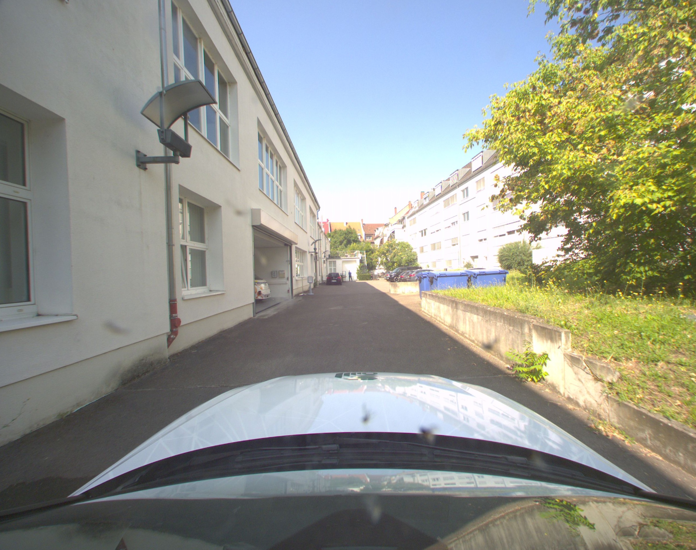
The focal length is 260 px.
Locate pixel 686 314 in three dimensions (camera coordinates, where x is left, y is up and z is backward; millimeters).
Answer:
(-4416, -537, -3446)

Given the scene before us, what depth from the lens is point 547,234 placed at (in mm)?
7271

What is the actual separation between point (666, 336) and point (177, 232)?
24.2ft

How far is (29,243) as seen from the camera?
3.14 meters

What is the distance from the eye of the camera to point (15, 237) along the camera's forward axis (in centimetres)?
316

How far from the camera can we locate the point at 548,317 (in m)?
3.76

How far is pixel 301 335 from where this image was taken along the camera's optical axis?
6.50 meters

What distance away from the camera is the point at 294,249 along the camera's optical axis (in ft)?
52.7

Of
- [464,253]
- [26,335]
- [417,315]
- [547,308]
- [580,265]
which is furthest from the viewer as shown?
[464,253]

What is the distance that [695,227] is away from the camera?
3.84 meters

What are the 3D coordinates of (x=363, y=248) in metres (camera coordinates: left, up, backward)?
(-2.34, 5.43, -57.24)

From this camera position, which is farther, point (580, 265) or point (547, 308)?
point (580, 265)

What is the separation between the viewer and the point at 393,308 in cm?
1018

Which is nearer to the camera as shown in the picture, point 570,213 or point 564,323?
point 564,323

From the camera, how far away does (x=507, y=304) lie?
461 cm

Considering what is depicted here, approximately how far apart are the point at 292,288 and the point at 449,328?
10.8m

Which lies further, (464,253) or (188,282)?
(464,253)

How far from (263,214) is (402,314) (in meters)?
5.97

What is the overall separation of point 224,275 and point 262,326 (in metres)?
1.90

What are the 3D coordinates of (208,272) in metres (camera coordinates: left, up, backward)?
(3.84, 0.02, -6.95)

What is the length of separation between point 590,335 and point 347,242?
73964 mm

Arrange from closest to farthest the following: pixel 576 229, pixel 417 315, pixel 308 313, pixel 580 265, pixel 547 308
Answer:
1. pixel 547 308
2. pixel 580 265
3. pixel 576 229
4. pixel 417 315
5. pixel 308 313

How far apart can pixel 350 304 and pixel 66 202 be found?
33.1ft
